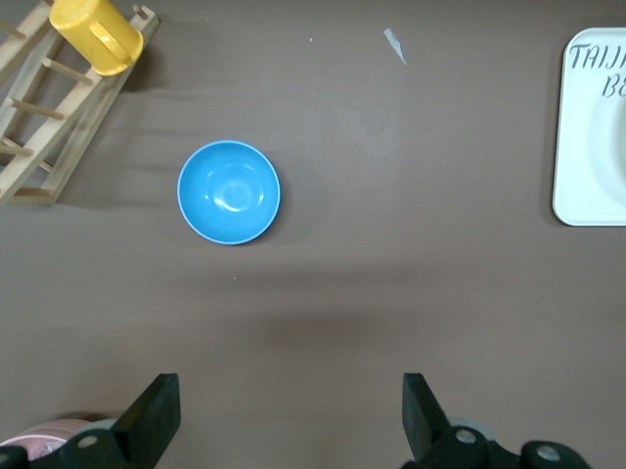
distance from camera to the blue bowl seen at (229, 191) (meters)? 0.538
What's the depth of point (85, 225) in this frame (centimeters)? 55.6
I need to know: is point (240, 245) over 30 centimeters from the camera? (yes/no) Yes
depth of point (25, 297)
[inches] 22.5
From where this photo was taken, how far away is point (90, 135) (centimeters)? 53.3
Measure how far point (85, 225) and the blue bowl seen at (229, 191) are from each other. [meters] 0.224
